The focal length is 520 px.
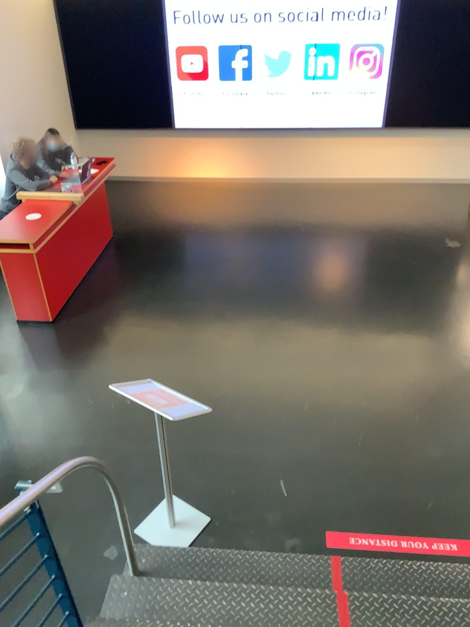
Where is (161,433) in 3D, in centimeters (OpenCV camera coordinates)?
(-40, 70, 285)

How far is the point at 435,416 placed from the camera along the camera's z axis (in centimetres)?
386

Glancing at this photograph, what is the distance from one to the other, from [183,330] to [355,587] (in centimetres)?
288

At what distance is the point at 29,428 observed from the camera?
150 inches

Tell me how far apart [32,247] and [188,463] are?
2.49 metres

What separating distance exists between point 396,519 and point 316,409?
41.1 inches

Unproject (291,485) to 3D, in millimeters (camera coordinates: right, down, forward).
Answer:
(372, 1156, 3361)

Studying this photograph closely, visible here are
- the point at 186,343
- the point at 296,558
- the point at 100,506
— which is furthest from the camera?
the point at 186,343

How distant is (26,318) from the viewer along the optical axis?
4.99 meters

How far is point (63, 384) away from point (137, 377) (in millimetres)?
603

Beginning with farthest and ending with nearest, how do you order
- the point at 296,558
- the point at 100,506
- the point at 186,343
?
the point at 186,343 → the point at 100,506 → the point at 296,558

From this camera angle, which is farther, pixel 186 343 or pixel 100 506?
pixel 186 343

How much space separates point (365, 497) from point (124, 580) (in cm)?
153

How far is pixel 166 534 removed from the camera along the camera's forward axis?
9.72ft

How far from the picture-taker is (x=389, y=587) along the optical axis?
2547 mm

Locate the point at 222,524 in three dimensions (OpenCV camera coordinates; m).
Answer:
(-0.07, 1.31, 3.11)

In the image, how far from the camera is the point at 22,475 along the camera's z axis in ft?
11.4

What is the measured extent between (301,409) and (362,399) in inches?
19.6

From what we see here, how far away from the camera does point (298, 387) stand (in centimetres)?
419

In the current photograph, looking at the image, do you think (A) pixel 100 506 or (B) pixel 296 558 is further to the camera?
(A) pixel 100 506

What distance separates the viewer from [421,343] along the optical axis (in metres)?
4.64

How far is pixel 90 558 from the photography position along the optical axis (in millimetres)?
2926
